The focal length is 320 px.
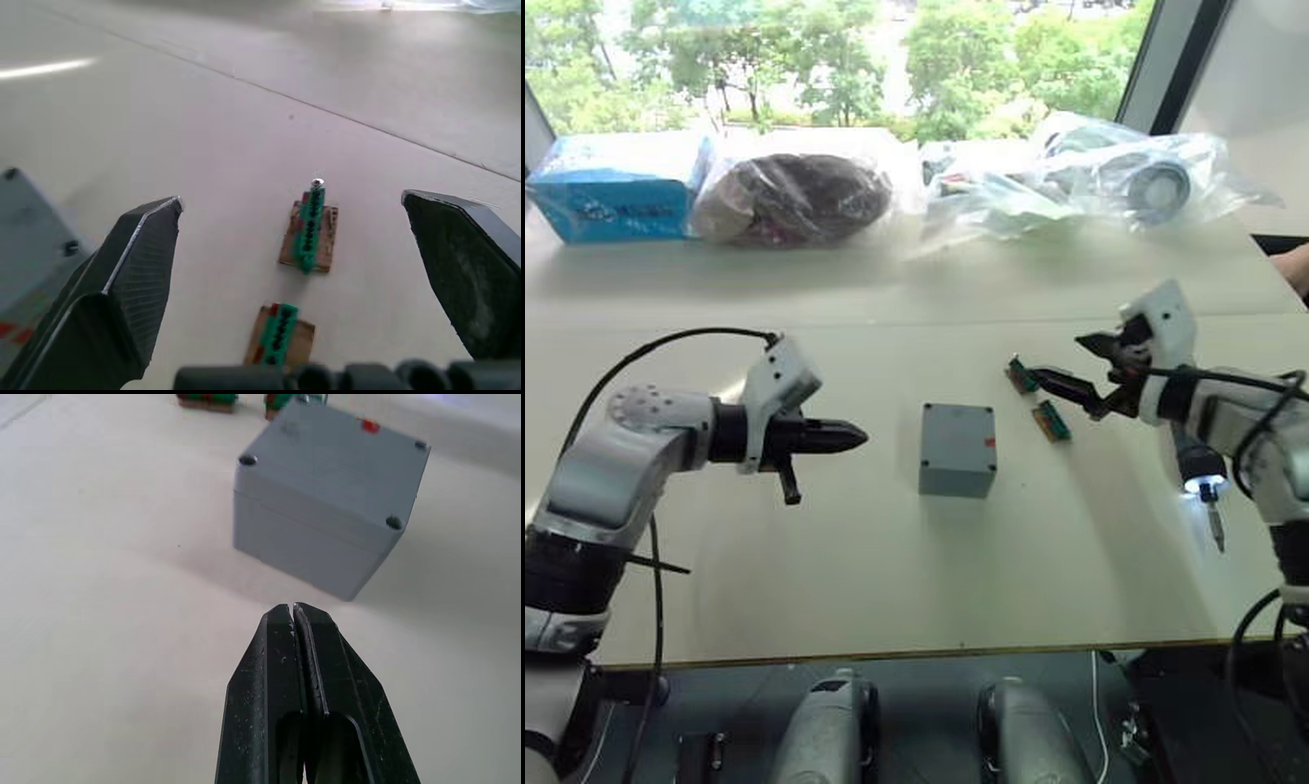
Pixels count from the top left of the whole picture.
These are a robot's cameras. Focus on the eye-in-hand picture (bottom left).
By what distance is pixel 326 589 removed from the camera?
6.96 inches

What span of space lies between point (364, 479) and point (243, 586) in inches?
3.12

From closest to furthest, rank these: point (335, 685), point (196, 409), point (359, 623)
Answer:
point (335, 685) → point (359, 623) → point (196, 409)

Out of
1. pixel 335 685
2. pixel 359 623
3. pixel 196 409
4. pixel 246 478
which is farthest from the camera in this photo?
pixel 196 409

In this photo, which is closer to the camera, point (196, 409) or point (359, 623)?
point (359, 623)

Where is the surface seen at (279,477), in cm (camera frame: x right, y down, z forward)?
(0.8, -4.8, 13.9)

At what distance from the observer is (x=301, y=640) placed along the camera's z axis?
3.02 inches

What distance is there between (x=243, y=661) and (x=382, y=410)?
0.293 metres

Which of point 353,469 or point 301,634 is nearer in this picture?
point 301,634

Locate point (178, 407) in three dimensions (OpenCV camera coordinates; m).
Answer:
(-0.065, -0.140, 0.248)

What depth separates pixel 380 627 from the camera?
0.562 ft

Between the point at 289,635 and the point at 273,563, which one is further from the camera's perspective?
the point at 273,563

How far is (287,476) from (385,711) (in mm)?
108

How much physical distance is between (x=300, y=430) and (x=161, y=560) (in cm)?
9.9

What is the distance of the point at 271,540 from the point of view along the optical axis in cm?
16.6

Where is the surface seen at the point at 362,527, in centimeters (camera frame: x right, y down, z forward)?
(4.3, -2.6, 13.6)

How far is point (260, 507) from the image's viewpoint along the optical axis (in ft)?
0.495

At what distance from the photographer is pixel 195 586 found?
17.0 cm

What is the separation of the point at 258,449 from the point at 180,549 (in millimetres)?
70

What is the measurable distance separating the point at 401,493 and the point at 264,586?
80mm

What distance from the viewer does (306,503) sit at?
13.9 cm

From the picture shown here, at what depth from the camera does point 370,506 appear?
13.5 centimetres

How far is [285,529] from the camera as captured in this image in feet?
0.509
